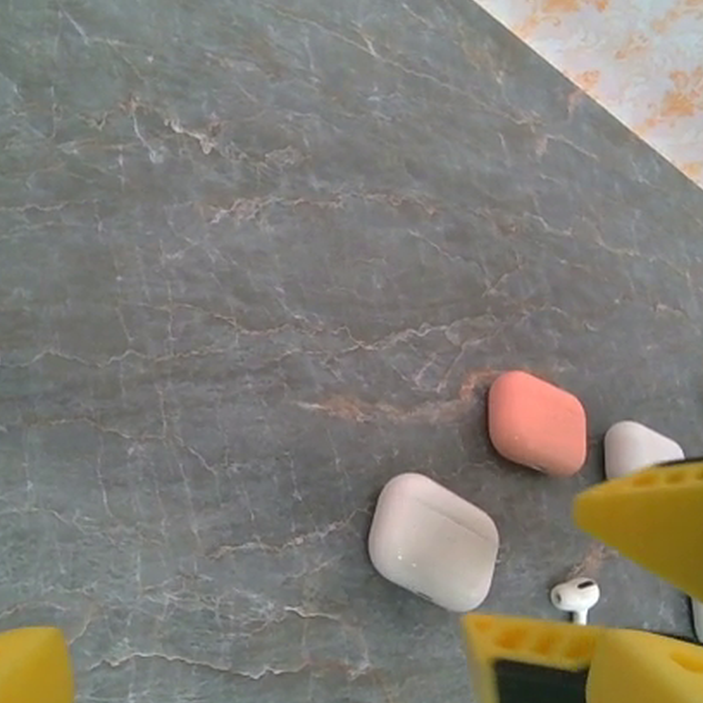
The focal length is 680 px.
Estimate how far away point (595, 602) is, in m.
0.321
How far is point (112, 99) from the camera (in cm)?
26.1
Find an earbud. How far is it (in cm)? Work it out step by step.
Pixel: (576, 597)
Edges: (564, 611), (590, 579)
Apparent size = √((590 - 564)² + (611 - 579)²) = 41 px
True size ≈ 2.0 cm
Distance = focal length · true size / apparent size = 680 · 2.0 / 41 = 33.2 cm
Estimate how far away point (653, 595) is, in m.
0.371
